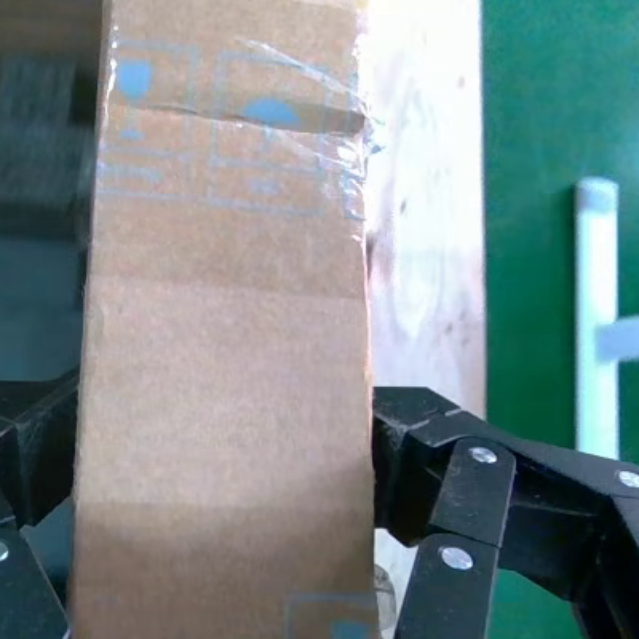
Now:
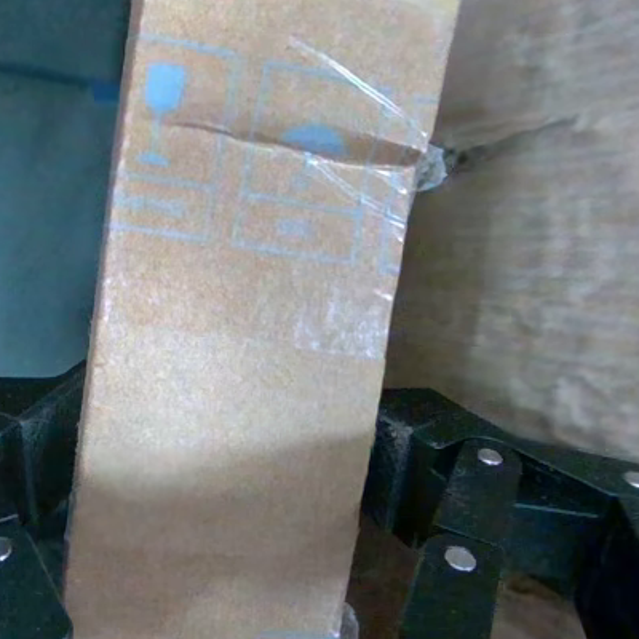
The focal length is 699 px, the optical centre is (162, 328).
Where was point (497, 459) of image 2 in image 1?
on the gripper
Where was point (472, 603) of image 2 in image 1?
on the gripper
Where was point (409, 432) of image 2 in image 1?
on the gripper
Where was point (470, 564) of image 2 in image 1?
on the gripper
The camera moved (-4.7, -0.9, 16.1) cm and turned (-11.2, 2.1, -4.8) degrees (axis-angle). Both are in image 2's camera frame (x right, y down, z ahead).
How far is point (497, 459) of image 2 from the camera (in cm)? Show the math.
Match in image 1: it moves with the camera, so can't triangulate
Estimated depth ≈ 10.8 cm
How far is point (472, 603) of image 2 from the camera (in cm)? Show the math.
Match in image 1: it moves with the camera, so can't triangulate
Estimated depth ≈ 8.0 cm
